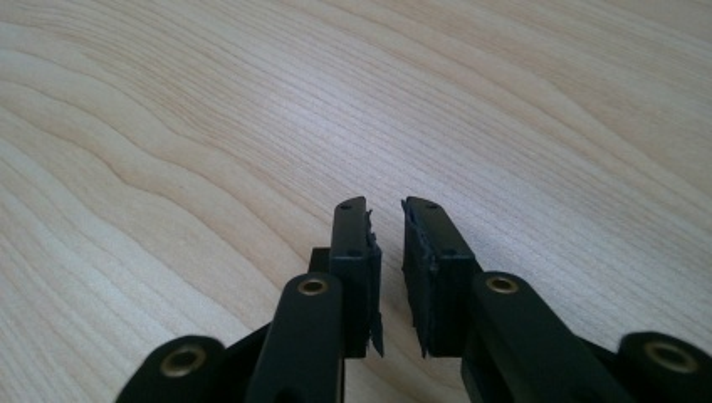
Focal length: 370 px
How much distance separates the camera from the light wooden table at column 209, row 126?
14.7cm
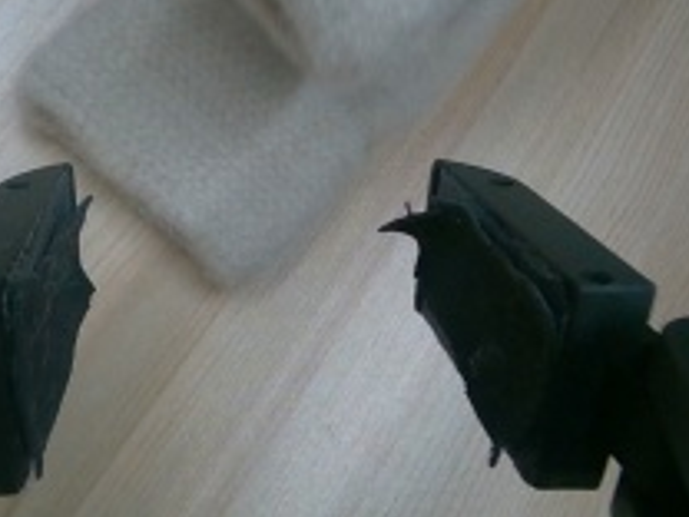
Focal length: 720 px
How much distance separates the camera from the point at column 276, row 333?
17.3cm
